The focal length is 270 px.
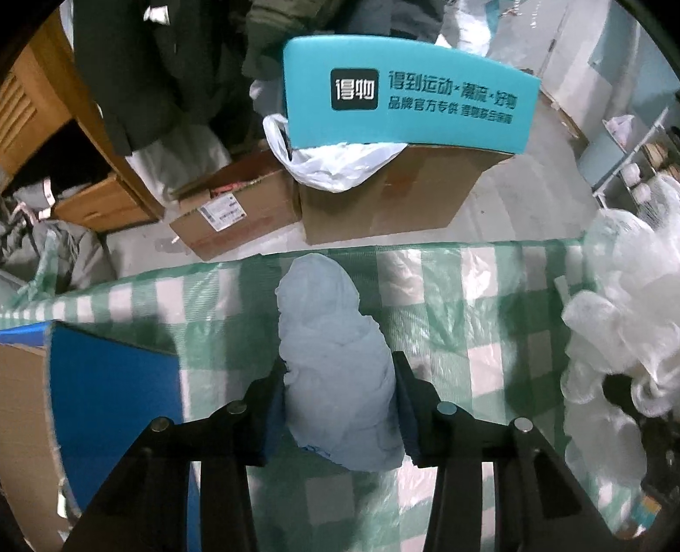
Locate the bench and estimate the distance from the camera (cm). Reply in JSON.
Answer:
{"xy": [472, 300], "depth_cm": 16.8}

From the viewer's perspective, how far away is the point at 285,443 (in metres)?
0.13

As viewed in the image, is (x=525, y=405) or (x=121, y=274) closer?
(x=525, y=405)

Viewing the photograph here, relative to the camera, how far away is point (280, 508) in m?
0.11

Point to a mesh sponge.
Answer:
(633,326)

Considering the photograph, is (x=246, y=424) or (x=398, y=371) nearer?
(x=246, y=424)

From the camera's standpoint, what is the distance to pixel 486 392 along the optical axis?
155 mm

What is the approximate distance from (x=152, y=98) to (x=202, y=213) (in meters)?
0.26

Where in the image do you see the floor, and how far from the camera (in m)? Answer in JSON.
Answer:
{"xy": [515, 204], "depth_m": 0.669}

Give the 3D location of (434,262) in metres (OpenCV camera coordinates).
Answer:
(0.063, -0.009, 0.170)

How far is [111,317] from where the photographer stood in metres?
0.17

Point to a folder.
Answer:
(115, 400)

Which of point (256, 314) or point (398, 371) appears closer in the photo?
point (398, 371)

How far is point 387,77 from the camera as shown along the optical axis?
0.749ft

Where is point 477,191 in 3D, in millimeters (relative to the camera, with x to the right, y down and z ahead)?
(398, -250, 676)

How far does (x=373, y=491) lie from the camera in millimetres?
126

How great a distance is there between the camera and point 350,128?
274 millimetres

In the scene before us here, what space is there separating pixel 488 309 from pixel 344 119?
0.800 ft

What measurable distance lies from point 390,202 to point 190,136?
457mm

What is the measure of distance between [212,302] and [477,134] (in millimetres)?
364

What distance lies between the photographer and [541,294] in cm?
17.3
